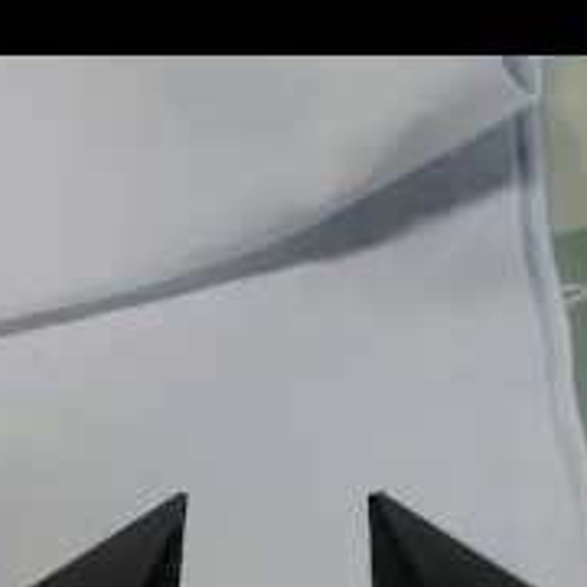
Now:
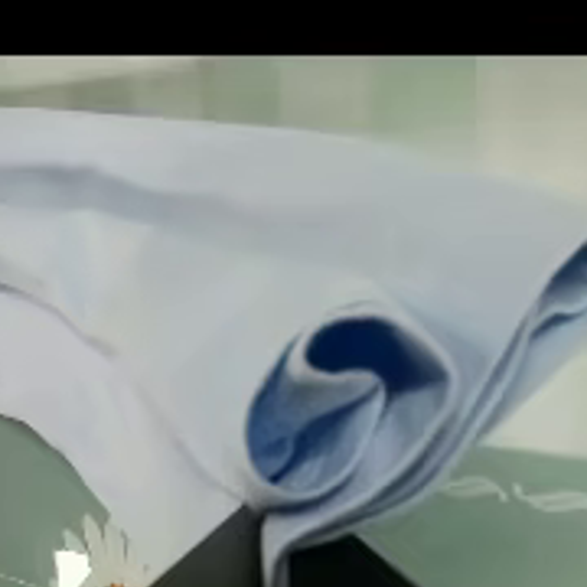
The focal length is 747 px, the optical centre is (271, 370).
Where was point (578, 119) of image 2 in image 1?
out of view
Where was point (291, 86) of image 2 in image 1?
out of view
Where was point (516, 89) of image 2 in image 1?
out of view
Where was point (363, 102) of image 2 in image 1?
out of view
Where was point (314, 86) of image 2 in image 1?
out of view
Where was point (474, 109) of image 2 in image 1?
out of view
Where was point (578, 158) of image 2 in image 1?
out of view
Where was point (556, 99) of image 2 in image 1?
out of view
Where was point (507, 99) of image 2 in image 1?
out of view
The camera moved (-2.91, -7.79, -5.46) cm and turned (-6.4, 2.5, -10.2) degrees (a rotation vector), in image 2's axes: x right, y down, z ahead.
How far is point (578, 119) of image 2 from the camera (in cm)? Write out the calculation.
In image 1: out of view, so can't triangulate
Depth ≈ 24.1 cm
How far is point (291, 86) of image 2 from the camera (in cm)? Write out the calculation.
In image 1: out of view, so can't triangulate
Depth ≈ 29.3 cm
